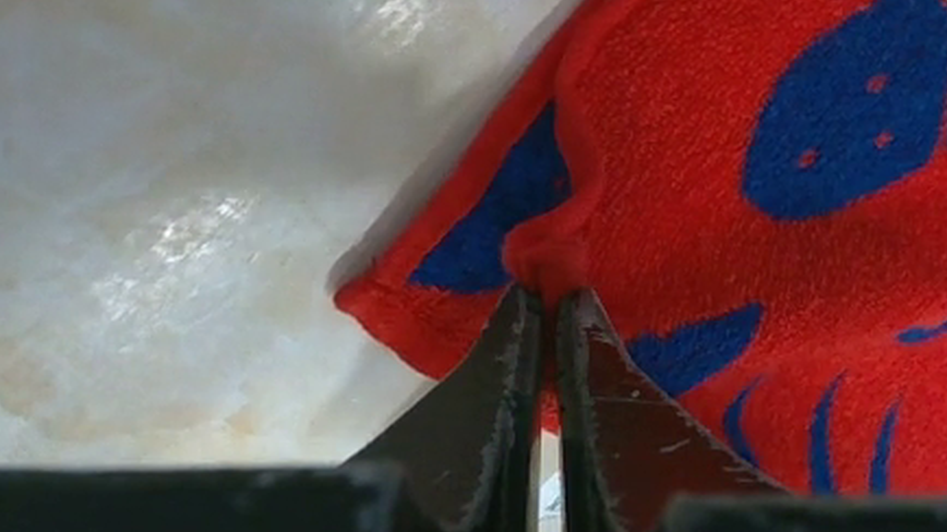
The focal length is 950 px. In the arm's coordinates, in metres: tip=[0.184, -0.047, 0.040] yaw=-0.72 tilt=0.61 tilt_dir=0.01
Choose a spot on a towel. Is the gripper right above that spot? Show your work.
Towel: pixel (760, 160)
Going straight down, the gripper lands at: (476, 224)
Error right in the picture ≈ 0.061 m
Error up in the picture ≈ 0.002 m
Picture right, in the arm's axes = (cos(yaw), sin(yaw)) = (cos(-0.72), sin(-0.72)) = (0.752, -0.659)
Picture up, in the arm's axes = (-sin(yaw), cos(yaw)) = (0.659, 0.752)
Move = error right · picture right + error up · picture up = 0.061 · (0.752, -0.659) + 0.002 · (0.659, 0.752) = (0.047, -0.039) m
New position = tip + move = (0.184, -0.047) + (0.047, -0.039) = (0.231, -0.086) m
Distance to move = √(0.047² + (-0.039)²) = 0.061 m
Lined up (within 0.02 m)? 0.061 ≥ 0.02, so no
